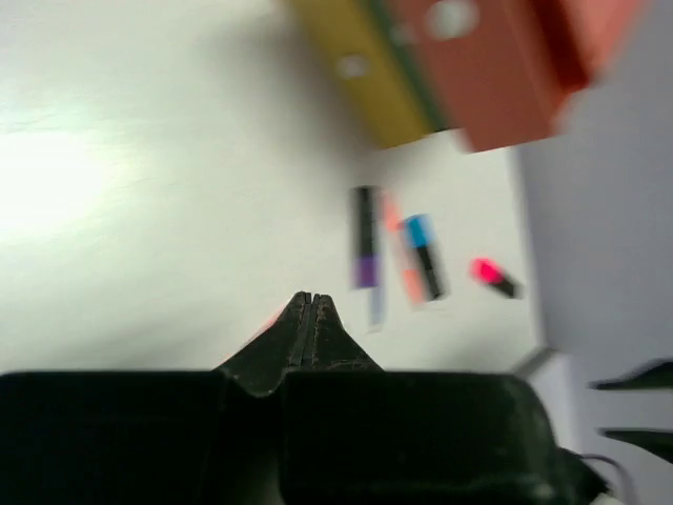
Which direction and how far sideways to align the fingertips with the small white knob at 449,18?
right: 0.076 metres
What is the remaining forward travel for the fingers to reach the small white knob at 449,18?
0.183 metres
